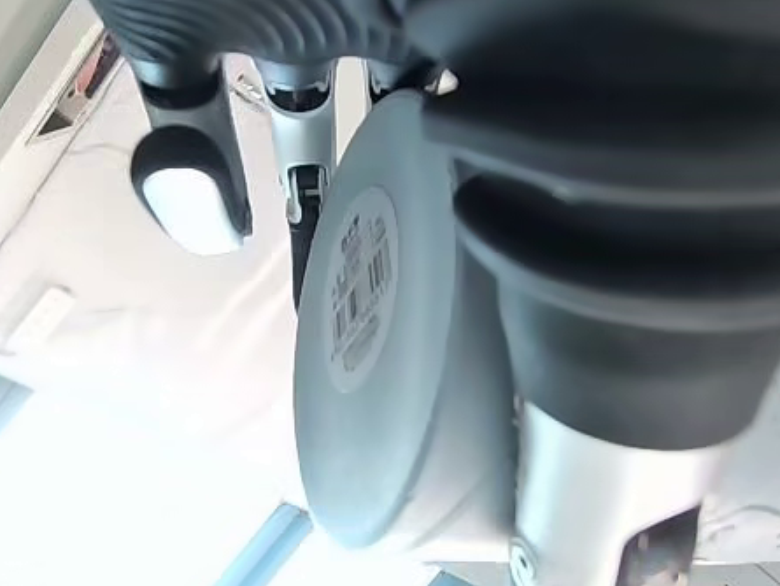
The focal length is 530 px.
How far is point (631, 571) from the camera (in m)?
0.079
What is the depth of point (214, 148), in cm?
11.4
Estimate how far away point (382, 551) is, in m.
0.085
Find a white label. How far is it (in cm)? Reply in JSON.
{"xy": [361, 278], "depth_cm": 10.5}
